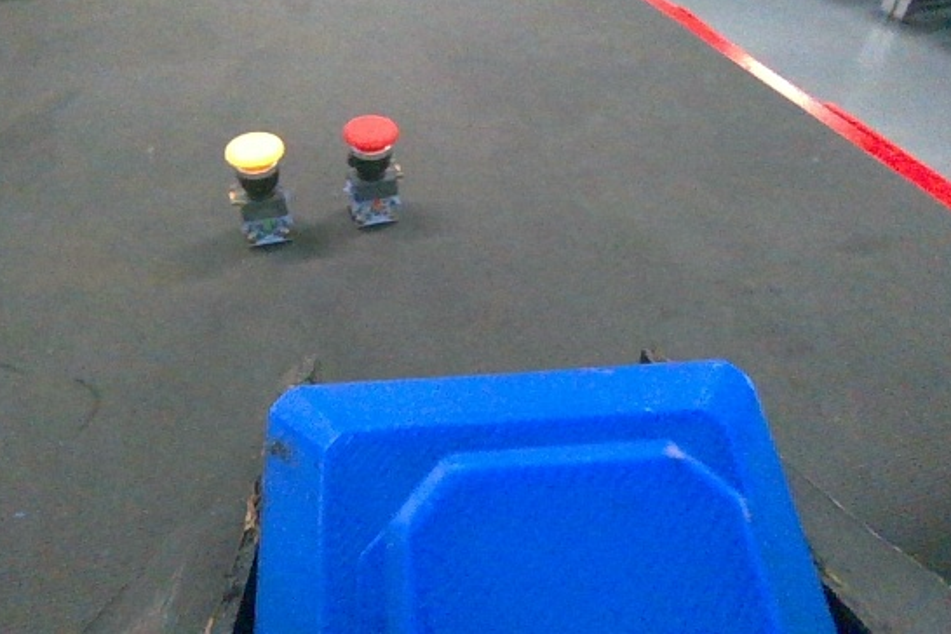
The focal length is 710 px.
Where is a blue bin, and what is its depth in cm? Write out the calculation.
Position in the image: (613, 502)
Opposite edges: (263, 498), (789, 498)
Span in the image = 789 - 263 = 526 px
True span: about 4.9 cm
Distance = focal length * true span / span in the image = 710 * 4.9 / 526 = 6.6 cm
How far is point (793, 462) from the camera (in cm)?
38.2
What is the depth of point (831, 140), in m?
0.650
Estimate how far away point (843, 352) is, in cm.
44.4
